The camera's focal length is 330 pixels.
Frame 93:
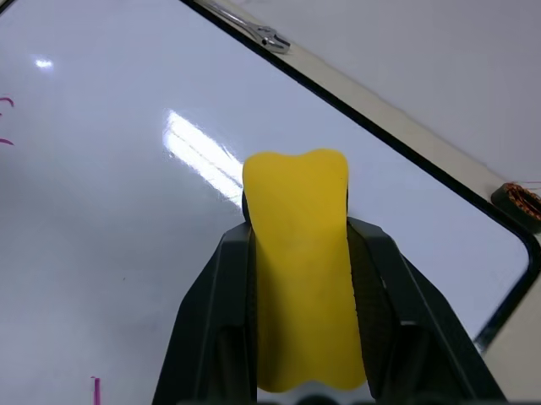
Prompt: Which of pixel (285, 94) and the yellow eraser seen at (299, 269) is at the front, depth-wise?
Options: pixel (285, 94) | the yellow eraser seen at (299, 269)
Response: the yellow eraser seen at (299, 269)

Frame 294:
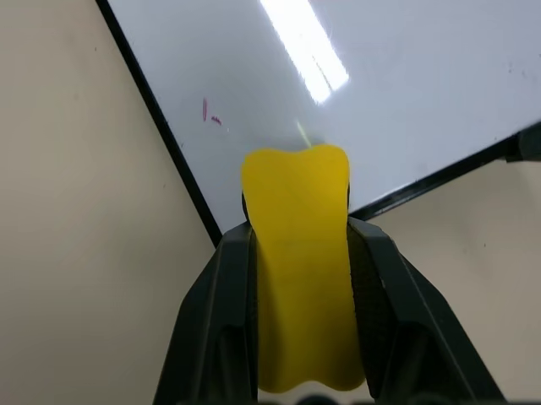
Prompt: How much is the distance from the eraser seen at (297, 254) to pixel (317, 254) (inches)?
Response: 0.2 inches.

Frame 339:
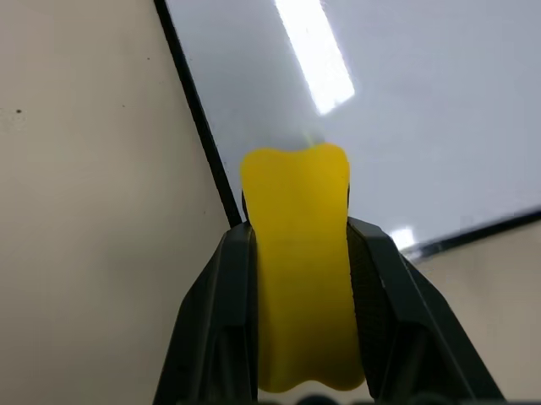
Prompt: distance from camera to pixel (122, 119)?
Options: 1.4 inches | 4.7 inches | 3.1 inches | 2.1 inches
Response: 4.7 inches

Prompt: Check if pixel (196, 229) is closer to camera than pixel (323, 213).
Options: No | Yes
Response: No

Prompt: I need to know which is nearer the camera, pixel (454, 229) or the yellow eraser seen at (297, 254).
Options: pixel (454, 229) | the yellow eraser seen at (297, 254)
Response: the yellow eraser seen at (297, 254)

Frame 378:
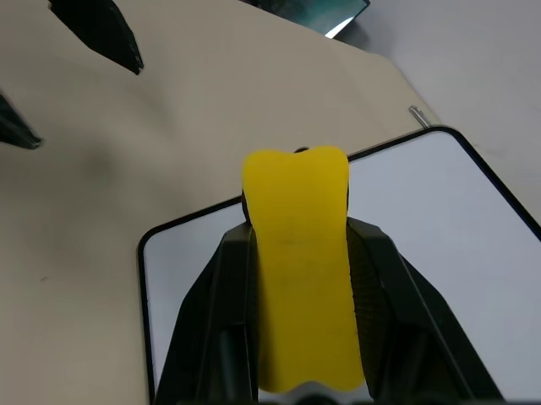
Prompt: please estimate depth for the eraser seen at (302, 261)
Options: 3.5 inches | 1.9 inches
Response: 3.5 inches

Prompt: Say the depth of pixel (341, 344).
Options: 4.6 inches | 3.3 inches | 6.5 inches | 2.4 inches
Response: 3.3 inches

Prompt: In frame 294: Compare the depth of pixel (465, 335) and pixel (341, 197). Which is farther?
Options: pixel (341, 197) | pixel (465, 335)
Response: pixel (341, 197)

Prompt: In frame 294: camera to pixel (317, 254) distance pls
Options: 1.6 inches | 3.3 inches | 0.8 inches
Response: 3.3 inches

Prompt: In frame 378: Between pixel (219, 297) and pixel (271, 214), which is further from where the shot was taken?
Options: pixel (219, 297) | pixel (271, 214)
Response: pixel (271, 214)

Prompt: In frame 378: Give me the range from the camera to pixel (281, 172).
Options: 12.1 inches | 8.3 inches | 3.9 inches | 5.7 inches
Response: 3.9 inches

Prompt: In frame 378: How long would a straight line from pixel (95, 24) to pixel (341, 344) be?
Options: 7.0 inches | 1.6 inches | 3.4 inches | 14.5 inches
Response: 7.0 inches

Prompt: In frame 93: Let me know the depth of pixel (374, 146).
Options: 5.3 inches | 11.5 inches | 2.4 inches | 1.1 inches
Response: 5.3 inches

